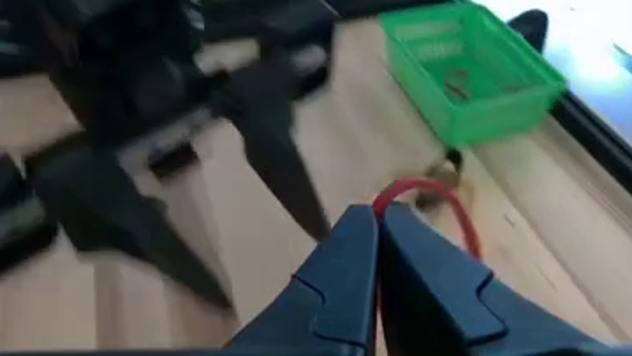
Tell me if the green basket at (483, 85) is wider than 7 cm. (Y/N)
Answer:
Y
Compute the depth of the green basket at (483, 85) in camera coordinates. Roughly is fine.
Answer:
22 in
